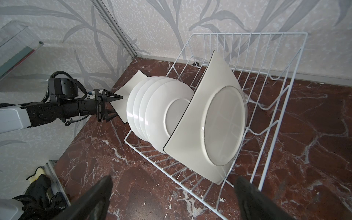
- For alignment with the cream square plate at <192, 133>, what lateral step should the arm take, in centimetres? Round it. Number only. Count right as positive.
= 4
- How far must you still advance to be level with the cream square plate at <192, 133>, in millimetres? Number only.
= 110
